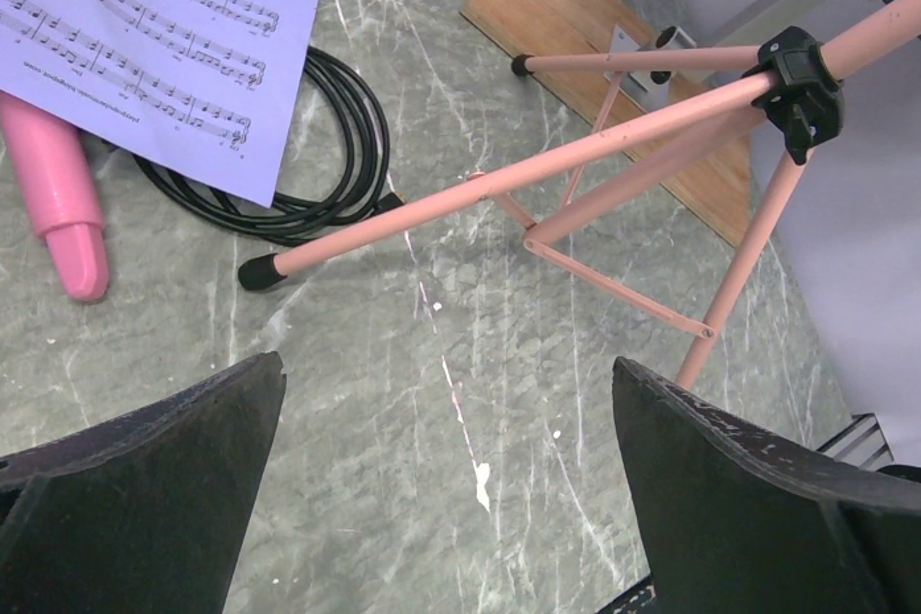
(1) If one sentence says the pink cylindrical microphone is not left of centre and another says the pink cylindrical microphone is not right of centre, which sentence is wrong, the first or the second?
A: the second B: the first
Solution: B: the first
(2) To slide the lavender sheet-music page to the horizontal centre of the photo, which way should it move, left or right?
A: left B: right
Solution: B: right
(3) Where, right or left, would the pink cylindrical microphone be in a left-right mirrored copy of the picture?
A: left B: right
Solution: B: right
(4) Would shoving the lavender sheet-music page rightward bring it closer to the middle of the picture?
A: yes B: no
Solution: A: yes
